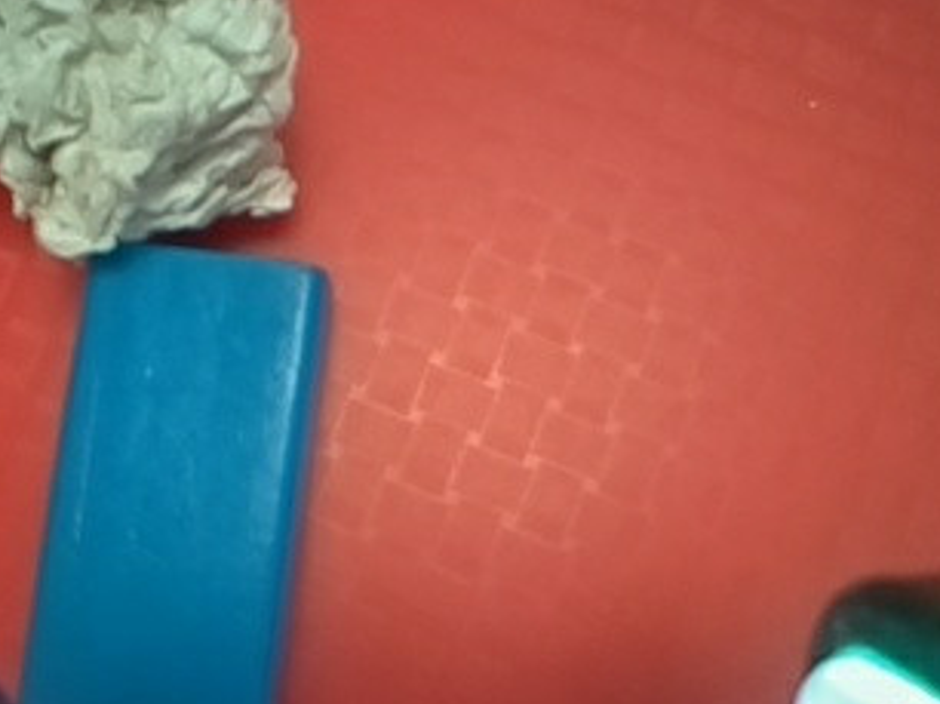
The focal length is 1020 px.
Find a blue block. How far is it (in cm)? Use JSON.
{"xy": [179, 508], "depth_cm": 11.9}
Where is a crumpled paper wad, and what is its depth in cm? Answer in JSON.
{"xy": [96, 53], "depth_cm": 11.5}
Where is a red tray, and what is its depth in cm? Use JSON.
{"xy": [800, 210], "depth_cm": 14.0}
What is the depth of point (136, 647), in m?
0.117
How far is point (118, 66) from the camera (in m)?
0.112
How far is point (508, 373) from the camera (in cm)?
13.5
